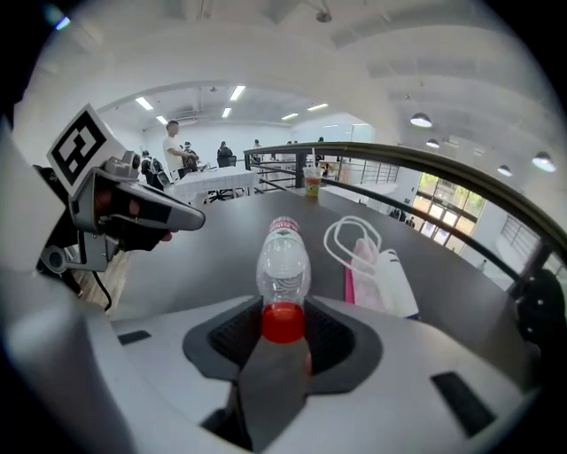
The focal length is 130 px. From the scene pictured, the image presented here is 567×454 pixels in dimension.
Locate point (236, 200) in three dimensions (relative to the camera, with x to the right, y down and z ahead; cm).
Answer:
(-21.1, -12.3, 55.5)

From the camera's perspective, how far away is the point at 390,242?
308mm

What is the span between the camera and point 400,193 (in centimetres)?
539.3

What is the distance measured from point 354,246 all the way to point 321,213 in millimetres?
189

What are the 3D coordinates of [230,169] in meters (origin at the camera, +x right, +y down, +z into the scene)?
(-0.758, -0.835, 1.722)

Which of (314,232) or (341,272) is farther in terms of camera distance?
(314,232)

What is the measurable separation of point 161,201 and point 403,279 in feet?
1.047

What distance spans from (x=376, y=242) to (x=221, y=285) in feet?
1.211

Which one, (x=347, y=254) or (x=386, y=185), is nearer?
(x=347, y=254)

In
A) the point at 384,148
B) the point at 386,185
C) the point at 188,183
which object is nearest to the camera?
the point at 384,148

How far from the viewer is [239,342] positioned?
7.2cm

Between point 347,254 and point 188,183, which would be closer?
point 347,254

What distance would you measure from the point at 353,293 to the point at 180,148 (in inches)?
114.79

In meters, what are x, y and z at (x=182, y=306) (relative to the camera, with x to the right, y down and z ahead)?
(-0.159, 0.120, 0.161)

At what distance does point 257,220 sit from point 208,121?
7171 millimetres

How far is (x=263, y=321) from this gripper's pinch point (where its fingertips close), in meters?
0.026

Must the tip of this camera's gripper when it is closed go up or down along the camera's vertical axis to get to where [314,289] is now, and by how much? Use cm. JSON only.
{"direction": "down", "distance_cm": 4.3}

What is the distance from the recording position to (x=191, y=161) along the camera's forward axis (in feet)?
6.295

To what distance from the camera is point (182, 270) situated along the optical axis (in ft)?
0.734

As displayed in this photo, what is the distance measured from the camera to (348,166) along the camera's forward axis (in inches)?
148.00

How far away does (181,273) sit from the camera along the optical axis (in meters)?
0.216

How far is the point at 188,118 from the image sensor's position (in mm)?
3977

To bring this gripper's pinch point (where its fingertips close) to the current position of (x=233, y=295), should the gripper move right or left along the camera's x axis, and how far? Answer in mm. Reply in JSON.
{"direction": "left", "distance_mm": 73}

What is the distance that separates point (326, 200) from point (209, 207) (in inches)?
19.61

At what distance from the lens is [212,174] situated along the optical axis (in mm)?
1413

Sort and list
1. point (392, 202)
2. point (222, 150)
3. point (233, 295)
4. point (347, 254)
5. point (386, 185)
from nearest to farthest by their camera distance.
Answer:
point (233, 295), point (347, 254), point (392, 202), point (222, 150), point (386, 185)

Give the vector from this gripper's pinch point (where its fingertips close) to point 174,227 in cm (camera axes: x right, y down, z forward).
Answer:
(-12.0, -5.5, 2.2)
